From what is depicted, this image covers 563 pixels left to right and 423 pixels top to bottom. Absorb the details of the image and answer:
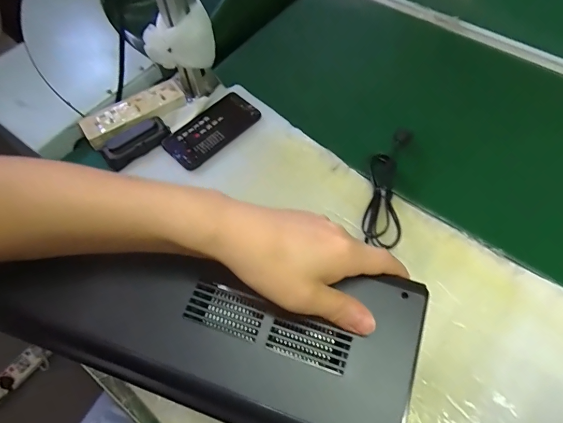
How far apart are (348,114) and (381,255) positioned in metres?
0.740

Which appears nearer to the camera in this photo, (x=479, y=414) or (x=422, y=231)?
(x=479, y=414)

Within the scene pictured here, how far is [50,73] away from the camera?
2.644 ft

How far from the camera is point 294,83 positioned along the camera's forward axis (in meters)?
0.852

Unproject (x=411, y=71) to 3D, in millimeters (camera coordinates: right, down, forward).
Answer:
(314, -339, 929)

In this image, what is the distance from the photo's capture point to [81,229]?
0.865ft

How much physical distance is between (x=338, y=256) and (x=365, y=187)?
0.313 metres

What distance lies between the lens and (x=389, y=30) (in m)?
0.854

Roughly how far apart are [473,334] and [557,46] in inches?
33.04

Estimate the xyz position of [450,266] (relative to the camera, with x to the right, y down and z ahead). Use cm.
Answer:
(21.7, 7.1, 49.2)

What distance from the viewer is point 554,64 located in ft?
2.325

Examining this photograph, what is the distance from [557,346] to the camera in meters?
0.449

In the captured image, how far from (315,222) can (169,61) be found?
41.7cm

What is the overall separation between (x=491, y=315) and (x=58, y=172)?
0.483 m

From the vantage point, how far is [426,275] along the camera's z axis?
0.486 m

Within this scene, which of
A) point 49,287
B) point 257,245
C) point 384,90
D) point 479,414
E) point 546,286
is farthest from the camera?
point 384,90

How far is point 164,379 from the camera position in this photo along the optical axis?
279mm

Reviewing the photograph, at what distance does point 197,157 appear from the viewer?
0.598 meters

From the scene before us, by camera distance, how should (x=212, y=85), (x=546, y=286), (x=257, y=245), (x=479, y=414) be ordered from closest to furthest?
(x=257, y=245)
(x=479, y=414)
(x=546, y=286)
(x=212, y=85)

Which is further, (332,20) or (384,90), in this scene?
(384,90)

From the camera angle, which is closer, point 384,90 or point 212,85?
point 212,85

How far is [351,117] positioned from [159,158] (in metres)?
0.546

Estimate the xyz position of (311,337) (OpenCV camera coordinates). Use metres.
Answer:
(0.022, 0.092, 0.282)
